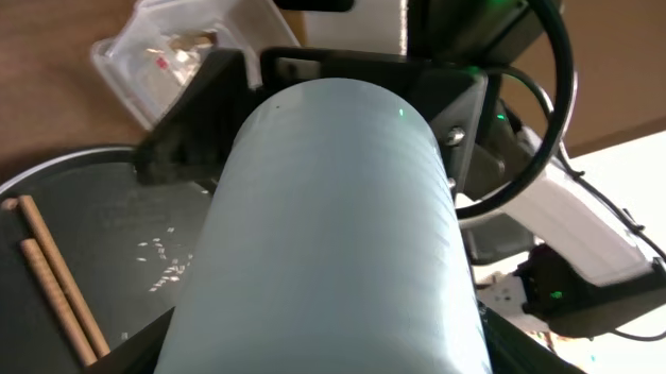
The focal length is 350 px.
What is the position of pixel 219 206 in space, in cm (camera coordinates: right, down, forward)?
(-2.6, 0.4, 7.9)

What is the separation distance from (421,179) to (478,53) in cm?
15.4

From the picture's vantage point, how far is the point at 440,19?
0.618 ft

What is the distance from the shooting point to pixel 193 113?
14.9 centimetres

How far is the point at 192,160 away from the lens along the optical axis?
15.5cm

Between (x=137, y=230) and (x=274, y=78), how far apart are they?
30.0 cm

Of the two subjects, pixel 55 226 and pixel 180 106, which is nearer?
pixel 180 106

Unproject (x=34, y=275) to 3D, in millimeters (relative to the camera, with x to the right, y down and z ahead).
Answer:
(-262, 78, 299)

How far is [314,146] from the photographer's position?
79 mm

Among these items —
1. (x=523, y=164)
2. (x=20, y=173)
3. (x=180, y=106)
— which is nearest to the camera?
(x=180, y=106)

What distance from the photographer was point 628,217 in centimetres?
31.7

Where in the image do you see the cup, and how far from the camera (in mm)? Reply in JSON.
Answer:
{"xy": [330, 238], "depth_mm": 59}

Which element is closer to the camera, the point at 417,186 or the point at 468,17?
the point at 417,186

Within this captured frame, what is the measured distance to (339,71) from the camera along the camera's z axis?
150mm

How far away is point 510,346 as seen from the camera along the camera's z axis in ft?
0.21

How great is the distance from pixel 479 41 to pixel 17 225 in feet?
1.29

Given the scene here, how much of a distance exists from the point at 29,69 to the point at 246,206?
43.2 centimetres

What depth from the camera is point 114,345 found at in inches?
13.01
